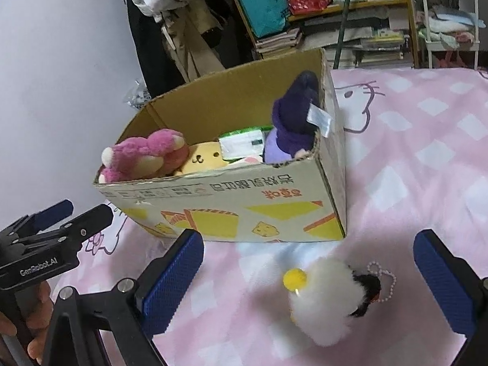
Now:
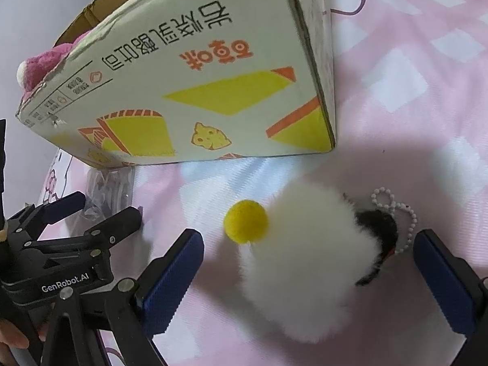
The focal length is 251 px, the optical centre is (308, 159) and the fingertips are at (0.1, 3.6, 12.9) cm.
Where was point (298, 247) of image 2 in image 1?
[321, 295]
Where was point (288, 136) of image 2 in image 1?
[316, 231]
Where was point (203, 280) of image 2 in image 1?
[256, 317]
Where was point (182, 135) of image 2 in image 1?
[247, 227]
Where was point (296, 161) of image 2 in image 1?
[320, 245]
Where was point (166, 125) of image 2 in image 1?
[238, 221]
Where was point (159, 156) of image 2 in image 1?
[222, 237]
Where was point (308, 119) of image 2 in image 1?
[329, 223]
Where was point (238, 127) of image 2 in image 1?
[286, 226]
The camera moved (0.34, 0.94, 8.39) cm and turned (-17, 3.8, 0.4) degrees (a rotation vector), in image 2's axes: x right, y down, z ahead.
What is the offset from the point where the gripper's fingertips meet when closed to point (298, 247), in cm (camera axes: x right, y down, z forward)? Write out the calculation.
In image 1: (321, 295)
Lens distortion: too large to triangulate
Estimated depth ≈ 10.7 cm
Right of the camera ≈ -0.4 cm
Down from the camera ≈ 3.9 cm
From the fingertips = (right, down, depth) − fingertips = (-0.4, 3.9, 10.7) − (0.1, 3.6, 12.9) = (-0.5, 0.3, -2.2) cm
Would closing now pinch that exact spot? yes
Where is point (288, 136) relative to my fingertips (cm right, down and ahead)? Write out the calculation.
In image 1: (316, 231)
Lens distortion: too large to triangulate
Estimated depth ≈ 12.5 cm
Right of the camera = (x − centre x) × depth ÷ focal length = (288 − 308) × 12.5 ÷ 251 = -1.0 cm
Down from the camera = (y − centre y) × depth ÷ focal length = (136 − 159) × 12.5 ÷ 251 = -1.1 cm
From the fingertips = (right, down, depth) − fingertips = (-1.0, -1.1, 12.5) − (0.1, 3.6, 12.9) = (-1.1, -4.7, -0.4) cm
Would closing now pinch that exact spot? no
